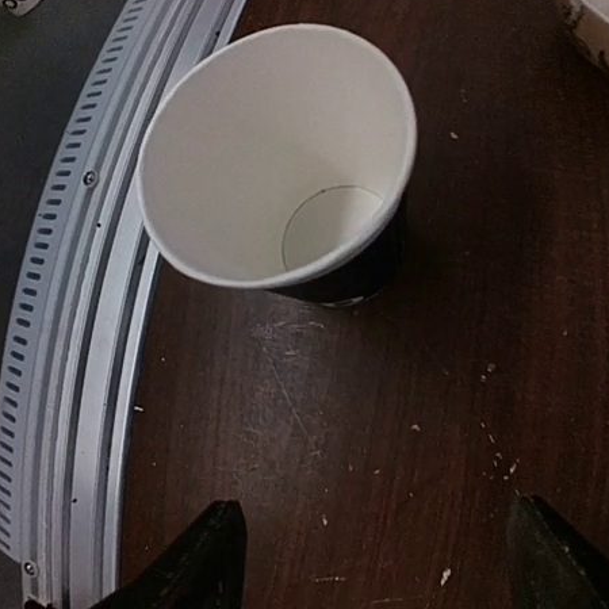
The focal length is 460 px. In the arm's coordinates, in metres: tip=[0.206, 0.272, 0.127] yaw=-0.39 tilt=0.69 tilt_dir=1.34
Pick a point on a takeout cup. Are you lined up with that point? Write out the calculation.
Takeout cup: pixel (278, 152)
Spot straight below the gripper: (407, 462)
Offset right in the picture: about -0.047 m
Offset up in the picture: about 0.132 m
Picture right, in the arm's axes = (cos(yaw), sin(yaw)) = (cos(-0.39), sin(-0.39)) = (0.925, -0.380)
Picture up, in the arm's axes = (-sin(yaw), cos(yaw)) = (0.380, 0.925)
Move = offset right * picture right + offset up * picture up = -0.047 * (0.925, -0.380) + 0.132 * (0.380, 0.925) = (0.007, 0.140) m
Target = tip + move = (0.206, 0.272) + (0.007, 0.140) = (0.213, 0.412) m
Length of the move = sqrt(0.007^2 + 0.140^2) = 0.140 m
Lined up (within 0.02 m)? 0.140 >= 0.02, so no
